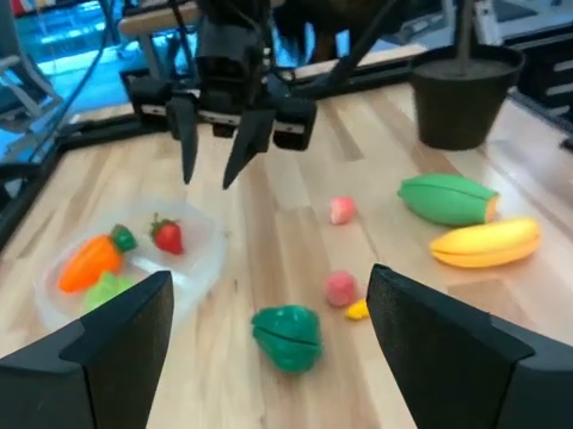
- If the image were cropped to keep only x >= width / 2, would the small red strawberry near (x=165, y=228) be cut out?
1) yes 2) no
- 1
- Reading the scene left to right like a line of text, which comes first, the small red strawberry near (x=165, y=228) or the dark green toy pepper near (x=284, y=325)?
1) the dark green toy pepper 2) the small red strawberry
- 2
